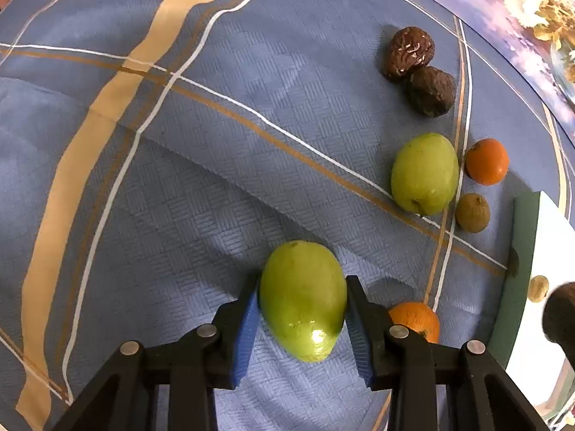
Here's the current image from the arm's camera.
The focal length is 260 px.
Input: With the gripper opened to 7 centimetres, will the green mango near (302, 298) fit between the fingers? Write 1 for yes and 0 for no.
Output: 1
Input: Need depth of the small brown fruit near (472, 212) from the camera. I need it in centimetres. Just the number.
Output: 14.3
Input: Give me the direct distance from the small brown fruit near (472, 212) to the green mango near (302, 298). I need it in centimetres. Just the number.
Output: 12.5
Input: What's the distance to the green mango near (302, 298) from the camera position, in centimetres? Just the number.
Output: 9.5
